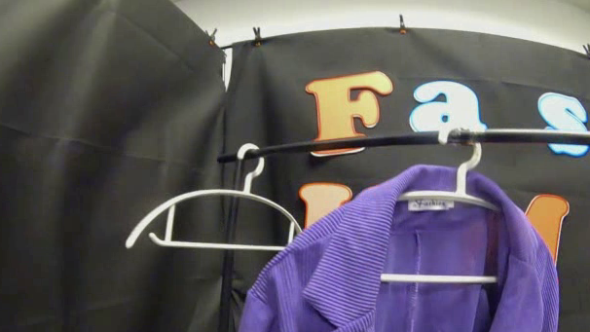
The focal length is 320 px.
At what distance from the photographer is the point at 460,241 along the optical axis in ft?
0.96

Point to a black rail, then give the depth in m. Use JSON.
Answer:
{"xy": [535, 136], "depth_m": 0.260}

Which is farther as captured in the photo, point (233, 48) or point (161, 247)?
point (233, 48)

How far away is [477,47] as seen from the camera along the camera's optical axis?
2.772 feet

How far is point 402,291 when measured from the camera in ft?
0.92

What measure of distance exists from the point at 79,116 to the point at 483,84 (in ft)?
3.38

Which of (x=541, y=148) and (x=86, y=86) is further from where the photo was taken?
(x=541, y=148)

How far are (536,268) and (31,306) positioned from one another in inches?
28.06

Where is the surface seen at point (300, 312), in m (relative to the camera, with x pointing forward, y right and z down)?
(0.229, 0.005, 0.135)

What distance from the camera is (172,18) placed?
2.671 ft

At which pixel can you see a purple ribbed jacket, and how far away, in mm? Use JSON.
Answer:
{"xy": [399, 312], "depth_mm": 276}

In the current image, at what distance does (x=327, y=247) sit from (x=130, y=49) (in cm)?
71.0

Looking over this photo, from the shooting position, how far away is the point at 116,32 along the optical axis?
586 mm

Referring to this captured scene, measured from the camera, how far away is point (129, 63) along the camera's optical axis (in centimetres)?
63.5

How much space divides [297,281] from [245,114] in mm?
861

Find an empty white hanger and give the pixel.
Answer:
[209, 214]

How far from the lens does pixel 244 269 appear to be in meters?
0.90

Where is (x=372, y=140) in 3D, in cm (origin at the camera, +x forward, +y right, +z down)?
(37.6, 9.5, -3.8)

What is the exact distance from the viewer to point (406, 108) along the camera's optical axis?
2.794ft

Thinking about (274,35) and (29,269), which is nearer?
(29,269)
